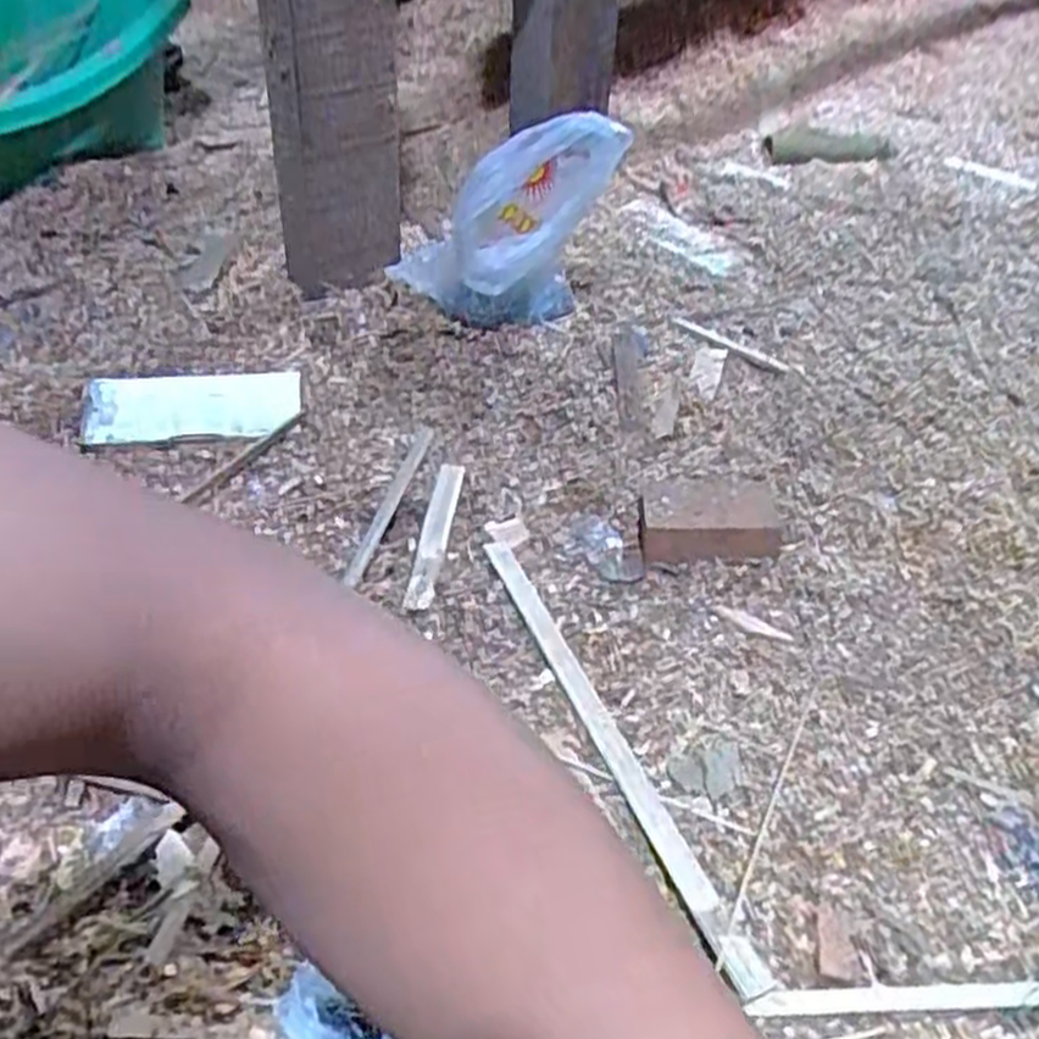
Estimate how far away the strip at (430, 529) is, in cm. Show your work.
Edge pixels: (453, 464), (415, 611)
Actual size ~ 13.2 cm
Apparent size = sqrt((453 - 415)**2 + (611 - 464)**2) = 152 px
Focal length ~ 920 px
Depth = focal length * actual size / apparent size = 920 * 13.2 / 152 = 79.9 cm
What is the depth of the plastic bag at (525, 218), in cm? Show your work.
Edge pixels: (618, 122), (452, 317)
Actual size ~ 26.3 cm
Apparent size = sqrt((618 - 452)**2 + (317 - 122)**2) = 256 px
Depth = focal length * actual size / apparent size = 920 * 26.3 / 256 = 94.5 cm
